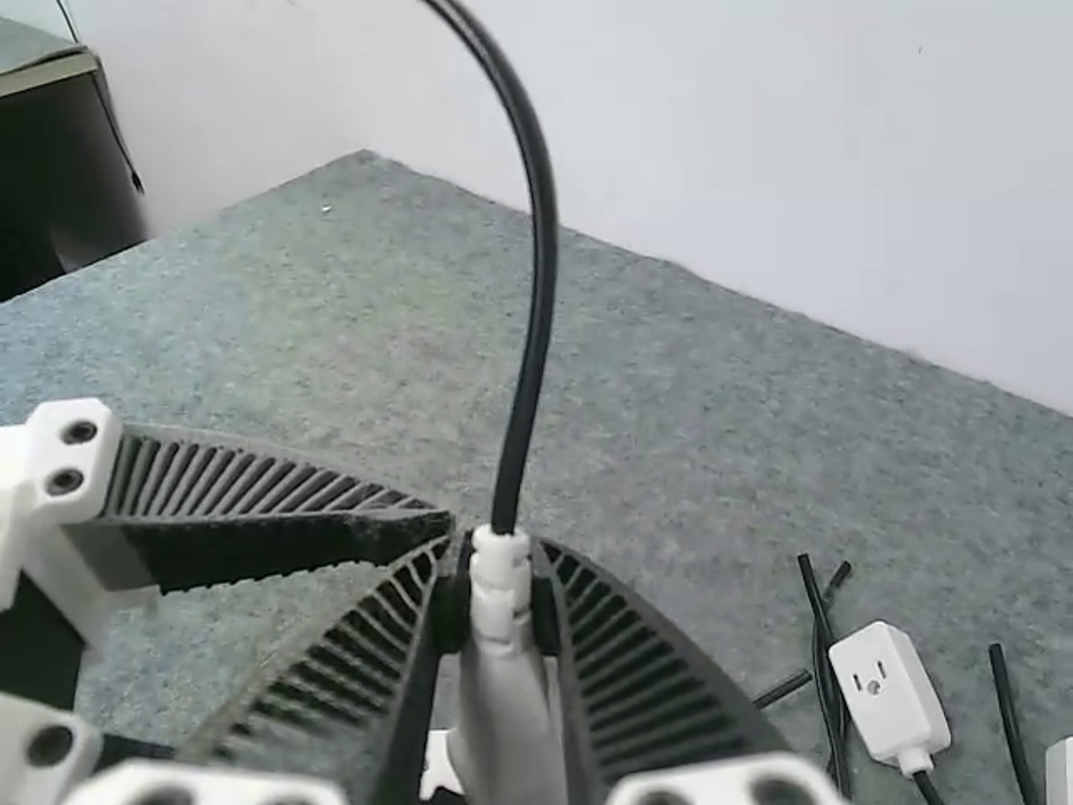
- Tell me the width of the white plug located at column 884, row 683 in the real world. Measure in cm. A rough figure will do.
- About 3 cm.
